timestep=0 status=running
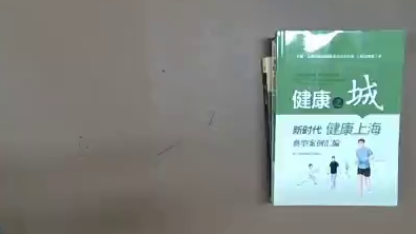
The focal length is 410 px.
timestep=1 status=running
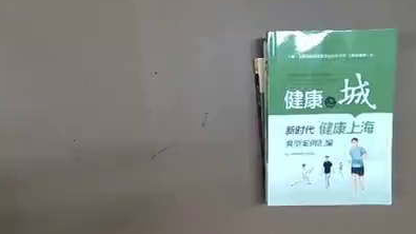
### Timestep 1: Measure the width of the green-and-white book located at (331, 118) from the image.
Approximately 17.6 cm

